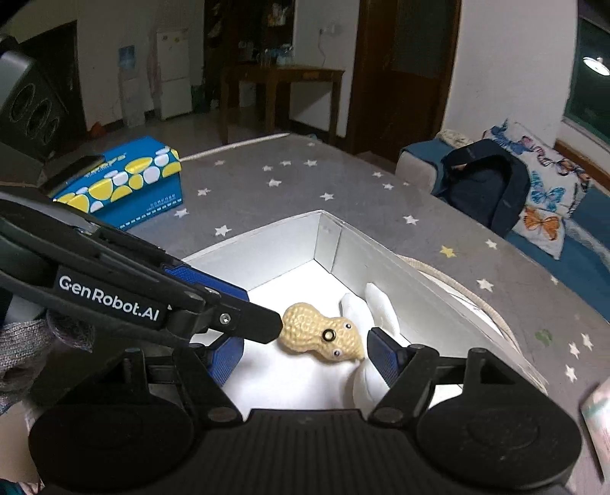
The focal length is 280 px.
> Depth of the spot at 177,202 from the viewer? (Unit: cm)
41.6 centimeters
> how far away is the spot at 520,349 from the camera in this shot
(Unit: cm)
25.5 centimeters
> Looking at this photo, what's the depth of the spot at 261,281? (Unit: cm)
30.2 centimeters
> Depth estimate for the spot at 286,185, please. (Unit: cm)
48.3 centimeters
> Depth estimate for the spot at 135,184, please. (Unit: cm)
33.5 centimeters
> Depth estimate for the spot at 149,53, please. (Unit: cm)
260.0 centimeters
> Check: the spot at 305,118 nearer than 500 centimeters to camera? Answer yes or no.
yes
